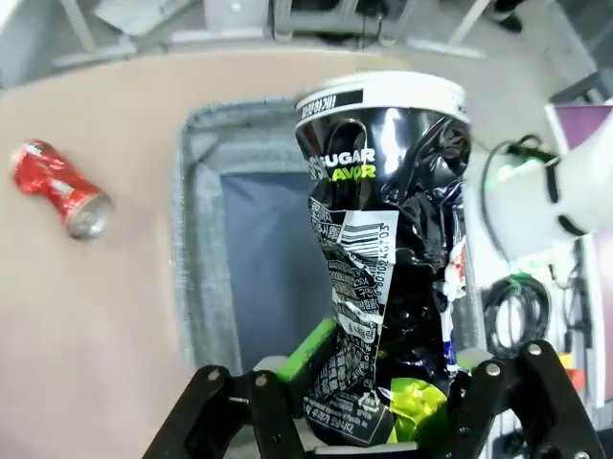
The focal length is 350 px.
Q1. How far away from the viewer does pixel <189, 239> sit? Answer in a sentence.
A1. The distance between the lens and pixel <189, 239> is 291 mm.

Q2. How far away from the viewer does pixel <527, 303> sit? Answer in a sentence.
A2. The distance between the lens and pixel <527, 303> is 485 mm.

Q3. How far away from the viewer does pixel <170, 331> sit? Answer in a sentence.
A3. The distance between the lens and pixel <170, 331> is 297 mm.

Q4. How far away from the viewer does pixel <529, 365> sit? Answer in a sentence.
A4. The distance between the lens and pixel <529, 365> is 95 mm.

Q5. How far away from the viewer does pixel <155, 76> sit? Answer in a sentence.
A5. The distance between the lens and pixel <155, 76> is 353 mm.

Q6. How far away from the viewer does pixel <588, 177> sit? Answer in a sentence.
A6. The distance between the lens and pixel <588, 177> is 306 mm.

